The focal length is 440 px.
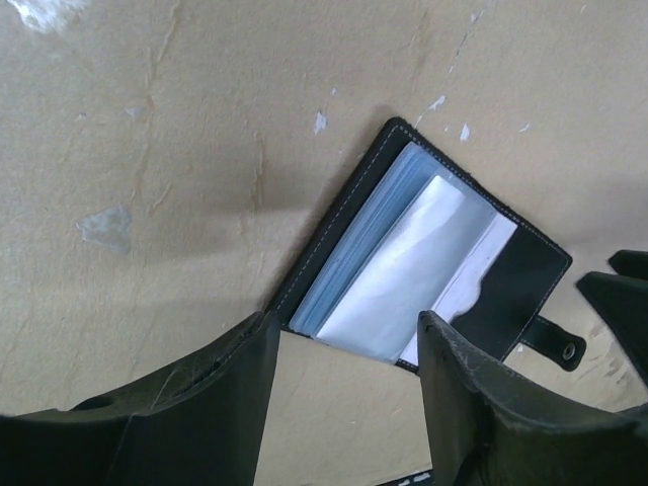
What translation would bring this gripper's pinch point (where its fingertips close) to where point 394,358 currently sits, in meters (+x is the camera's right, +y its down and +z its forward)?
(0.029, 0.034, 0.076)

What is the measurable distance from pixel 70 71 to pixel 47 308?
8.1 cm

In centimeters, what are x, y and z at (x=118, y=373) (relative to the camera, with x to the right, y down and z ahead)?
(-8.2, 5.2, 18.3)

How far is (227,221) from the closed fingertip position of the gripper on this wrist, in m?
0.062

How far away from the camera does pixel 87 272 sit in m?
0.163

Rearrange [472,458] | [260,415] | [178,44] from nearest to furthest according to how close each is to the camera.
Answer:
[472,458], [260,415], [178,44]

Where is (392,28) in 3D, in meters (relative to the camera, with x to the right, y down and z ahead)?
(0.026, -0.082, 0.165)

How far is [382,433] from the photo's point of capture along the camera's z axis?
26.3 centimetres

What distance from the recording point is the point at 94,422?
54 millimetres

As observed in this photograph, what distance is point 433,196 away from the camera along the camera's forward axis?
18.4cm

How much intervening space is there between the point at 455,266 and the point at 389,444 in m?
0.130

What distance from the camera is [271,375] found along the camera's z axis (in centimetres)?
13.8

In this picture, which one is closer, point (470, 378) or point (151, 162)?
point (470, 378)

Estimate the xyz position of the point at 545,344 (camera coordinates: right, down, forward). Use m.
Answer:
(0.136, 0.063, 0.254)

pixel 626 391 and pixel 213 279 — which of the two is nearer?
pixel 213 279

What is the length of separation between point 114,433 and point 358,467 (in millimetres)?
248

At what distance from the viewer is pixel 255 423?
0.118m

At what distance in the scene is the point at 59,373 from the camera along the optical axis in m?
0.174

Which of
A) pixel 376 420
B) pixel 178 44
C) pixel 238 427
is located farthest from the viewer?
pixel 376 420

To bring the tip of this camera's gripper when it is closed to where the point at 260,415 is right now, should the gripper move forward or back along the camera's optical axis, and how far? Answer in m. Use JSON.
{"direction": "back", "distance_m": 0.025}

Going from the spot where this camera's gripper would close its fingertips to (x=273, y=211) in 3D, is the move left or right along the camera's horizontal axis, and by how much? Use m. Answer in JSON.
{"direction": "left", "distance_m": 0.027}

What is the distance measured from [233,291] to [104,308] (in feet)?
0.154

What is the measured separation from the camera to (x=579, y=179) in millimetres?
236

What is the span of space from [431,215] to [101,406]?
15.0cm

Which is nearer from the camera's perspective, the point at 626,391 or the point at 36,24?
the point at 36,24

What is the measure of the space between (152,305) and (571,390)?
1.064ft

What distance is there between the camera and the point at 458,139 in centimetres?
19.6
